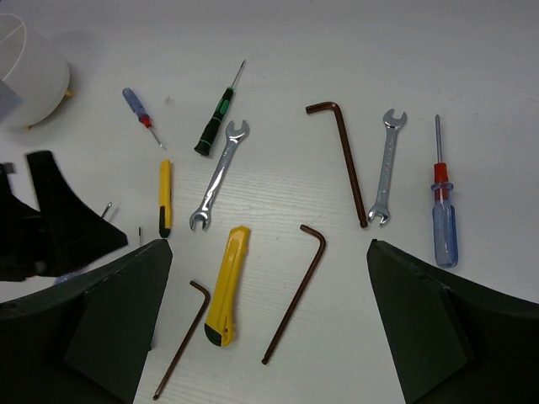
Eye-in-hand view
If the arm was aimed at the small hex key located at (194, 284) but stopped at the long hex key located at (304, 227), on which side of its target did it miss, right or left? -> Right.
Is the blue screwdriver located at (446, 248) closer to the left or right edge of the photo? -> Right.
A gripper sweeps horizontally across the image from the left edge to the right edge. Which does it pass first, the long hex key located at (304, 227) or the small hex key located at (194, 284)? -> The small hex key.
